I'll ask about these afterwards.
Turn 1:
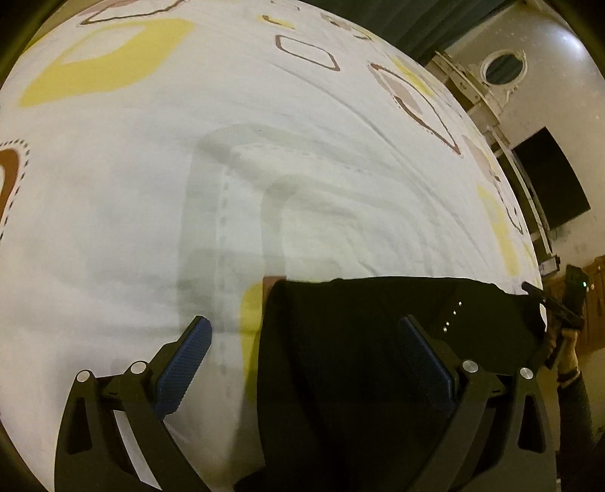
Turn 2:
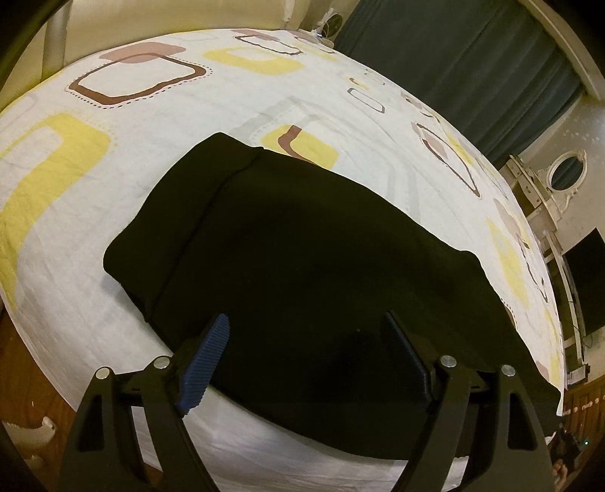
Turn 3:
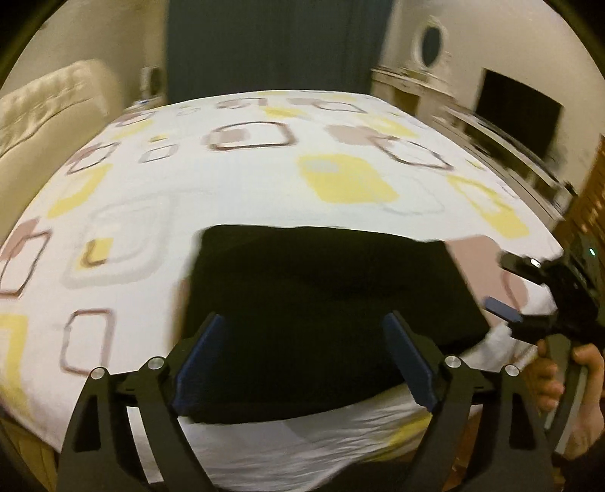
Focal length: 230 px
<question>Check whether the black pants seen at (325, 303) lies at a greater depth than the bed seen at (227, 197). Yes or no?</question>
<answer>No.</answer>
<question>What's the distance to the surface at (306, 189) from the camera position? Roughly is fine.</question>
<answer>42 centimeters.</answer>
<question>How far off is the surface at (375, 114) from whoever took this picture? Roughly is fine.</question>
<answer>93 centimeters.</answer>
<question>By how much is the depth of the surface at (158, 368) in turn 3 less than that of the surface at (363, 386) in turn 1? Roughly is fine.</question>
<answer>5 centimeters.</answer>
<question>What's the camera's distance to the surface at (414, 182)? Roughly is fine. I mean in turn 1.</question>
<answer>24 centimeters.</answer>
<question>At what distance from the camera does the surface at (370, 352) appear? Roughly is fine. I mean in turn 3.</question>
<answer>20 centimeters.</answer>
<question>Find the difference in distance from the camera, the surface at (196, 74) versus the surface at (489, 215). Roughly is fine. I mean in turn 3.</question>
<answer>146 centimeters.</answer>
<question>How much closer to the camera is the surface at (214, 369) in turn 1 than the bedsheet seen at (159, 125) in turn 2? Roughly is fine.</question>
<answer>8 centimeters.</answer>
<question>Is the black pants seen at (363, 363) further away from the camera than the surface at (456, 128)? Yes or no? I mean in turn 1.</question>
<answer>No.</answer>
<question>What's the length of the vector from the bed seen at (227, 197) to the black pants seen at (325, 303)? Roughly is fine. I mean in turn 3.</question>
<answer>27 centimeters.</answer>
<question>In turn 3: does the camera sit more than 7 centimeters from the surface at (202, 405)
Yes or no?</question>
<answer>Yes.</answer>
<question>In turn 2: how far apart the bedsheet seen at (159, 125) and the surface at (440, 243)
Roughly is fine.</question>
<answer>33 centimeters.</answer>
